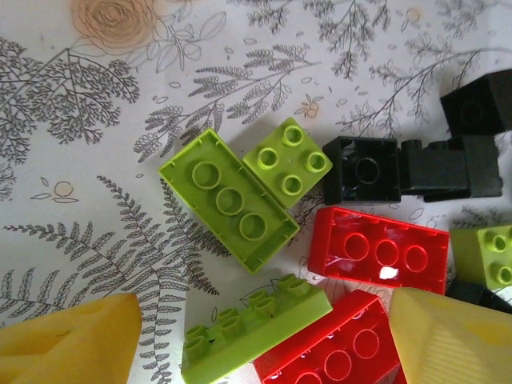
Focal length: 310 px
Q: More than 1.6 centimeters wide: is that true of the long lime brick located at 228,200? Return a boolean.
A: true
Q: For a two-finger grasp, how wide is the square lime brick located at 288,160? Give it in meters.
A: ~0.03 meters
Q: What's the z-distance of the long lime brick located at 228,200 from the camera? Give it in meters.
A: ~0.14 meters
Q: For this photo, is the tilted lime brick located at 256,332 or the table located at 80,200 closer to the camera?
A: the tilted lime brick
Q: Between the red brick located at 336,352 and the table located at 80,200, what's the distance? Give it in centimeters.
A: ~13 centimeters
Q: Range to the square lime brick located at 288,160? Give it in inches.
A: ~6 inches
